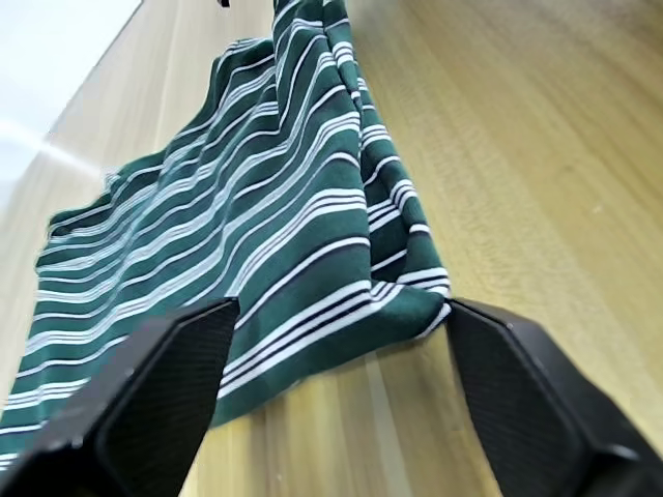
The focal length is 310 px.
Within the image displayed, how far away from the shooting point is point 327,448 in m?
0.109

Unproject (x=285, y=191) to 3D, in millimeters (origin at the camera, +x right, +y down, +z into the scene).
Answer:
(-22, -34, 135)

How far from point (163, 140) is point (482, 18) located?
0.267 meters

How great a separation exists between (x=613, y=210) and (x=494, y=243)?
0.107 feet

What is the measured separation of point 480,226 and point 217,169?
157mm

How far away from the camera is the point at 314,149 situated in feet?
0.445

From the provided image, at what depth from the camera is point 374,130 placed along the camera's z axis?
139 mm

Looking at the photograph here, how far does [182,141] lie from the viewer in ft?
0.768

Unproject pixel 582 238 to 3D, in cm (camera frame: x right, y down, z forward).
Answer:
(7.4, -0.9, 9.4)

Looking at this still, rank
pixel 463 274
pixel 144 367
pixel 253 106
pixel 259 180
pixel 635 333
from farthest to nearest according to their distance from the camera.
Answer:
pixel 253 106 → pixel 259 180 → pixel 463 274 → pixel 635 333 → pixel 144 367

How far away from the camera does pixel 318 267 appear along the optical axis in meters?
0.106

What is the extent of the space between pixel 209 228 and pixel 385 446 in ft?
0.456

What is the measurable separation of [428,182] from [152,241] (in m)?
0.167

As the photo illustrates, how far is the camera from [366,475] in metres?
0.099

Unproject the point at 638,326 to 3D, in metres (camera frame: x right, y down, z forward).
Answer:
(0.080, 0.015, 0.082)

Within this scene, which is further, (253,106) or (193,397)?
(253,106)

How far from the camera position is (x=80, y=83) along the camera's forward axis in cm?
52.5

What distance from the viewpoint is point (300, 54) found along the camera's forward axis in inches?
6.45

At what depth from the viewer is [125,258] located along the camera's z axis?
0.672 ft

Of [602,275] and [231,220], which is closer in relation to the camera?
[602,275]

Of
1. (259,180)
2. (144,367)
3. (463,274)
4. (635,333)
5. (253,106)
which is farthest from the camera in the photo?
(253,106)

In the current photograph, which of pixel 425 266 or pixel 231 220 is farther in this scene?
pixel 231 220

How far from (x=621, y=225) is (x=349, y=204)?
80mm
